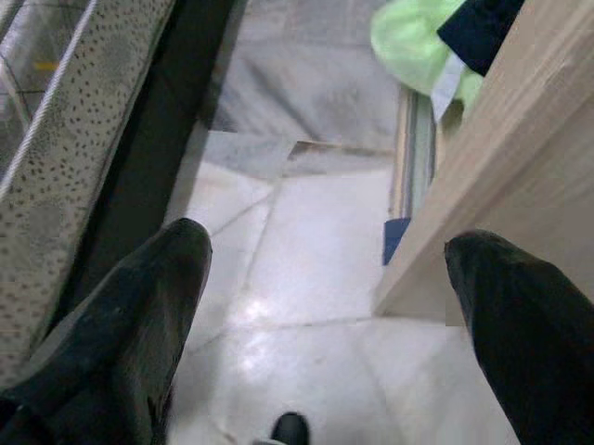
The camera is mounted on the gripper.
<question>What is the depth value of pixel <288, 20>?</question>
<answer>38.2 inches</answer>
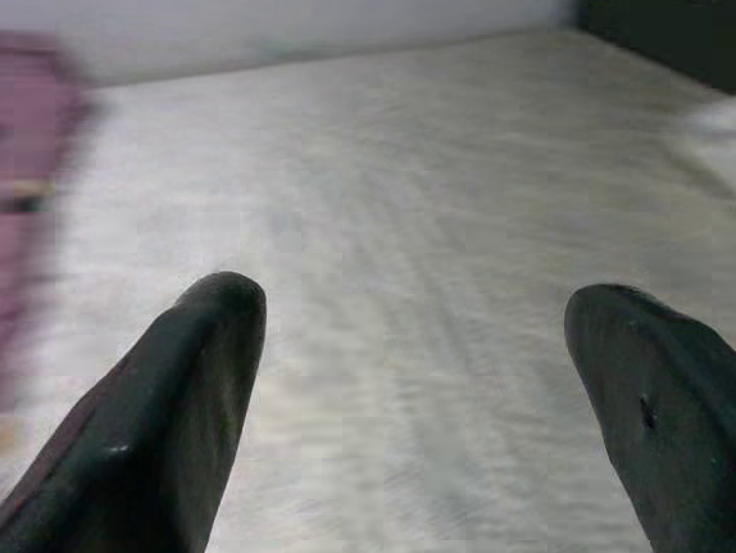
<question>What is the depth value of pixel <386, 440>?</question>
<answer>18.4 inches</answer>
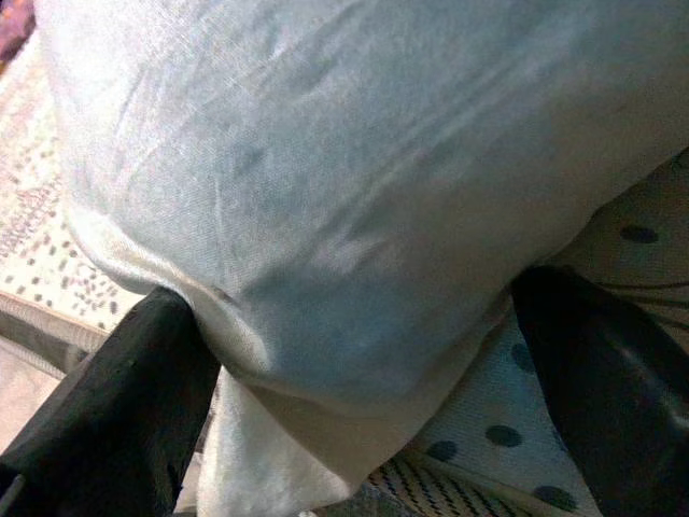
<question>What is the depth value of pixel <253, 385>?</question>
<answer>3.2 inches</answer>
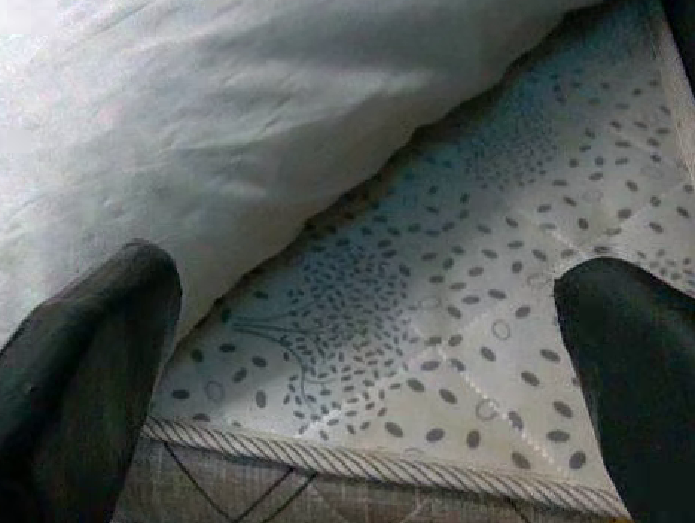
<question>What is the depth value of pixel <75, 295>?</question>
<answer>3.0 inches</answer>
